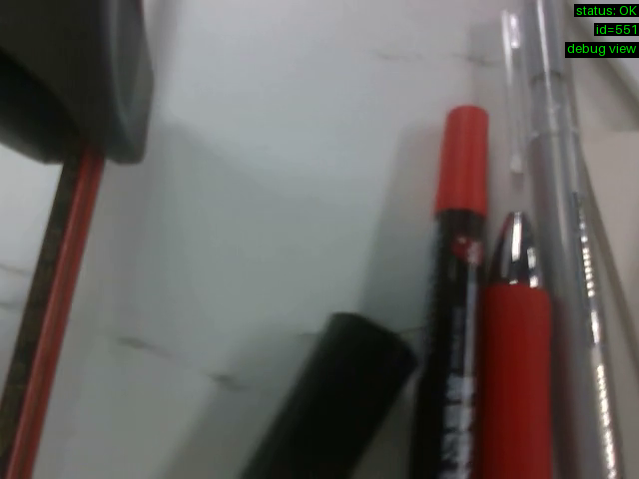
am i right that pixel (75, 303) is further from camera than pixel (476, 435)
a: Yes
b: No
a: Yes
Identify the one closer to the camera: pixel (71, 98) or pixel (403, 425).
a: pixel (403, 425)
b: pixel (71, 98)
b: pixel (71, 98)
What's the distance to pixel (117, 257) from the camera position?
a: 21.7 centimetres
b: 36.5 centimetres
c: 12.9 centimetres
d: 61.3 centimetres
c: 12.9 centimetres
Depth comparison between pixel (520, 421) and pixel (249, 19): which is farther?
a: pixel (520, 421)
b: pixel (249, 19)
b: pixel (249, 19)
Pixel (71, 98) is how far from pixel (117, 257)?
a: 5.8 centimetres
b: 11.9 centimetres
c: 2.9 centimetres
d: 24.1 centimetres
a: 5.8 centimetres
